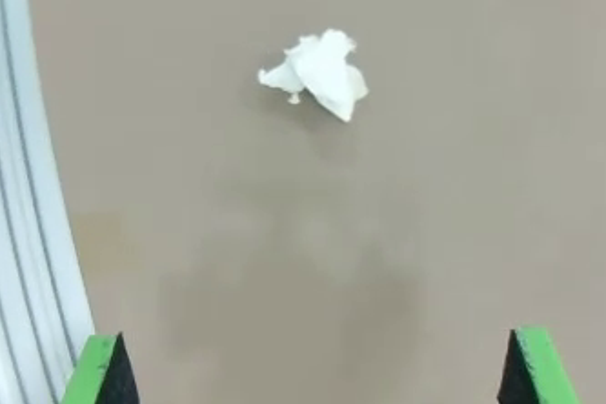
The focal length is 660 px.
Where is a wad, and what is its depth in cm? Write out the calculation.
Pixel: (317, 73)
Endpoints: (287, 49), (363, 96)
Apparent span = sqrt((363 - 287)**2 + (96 - 49)**2) = 89 px
Actual span ~ 6.0 cm
Depth = focal length * actual span / apparent span = 660 * 6.0 / 89 = 44.5 cm
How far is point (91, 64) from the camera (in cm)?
44.2
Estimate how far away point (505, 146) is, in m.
0.45
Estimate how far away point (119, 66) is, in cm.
44.3
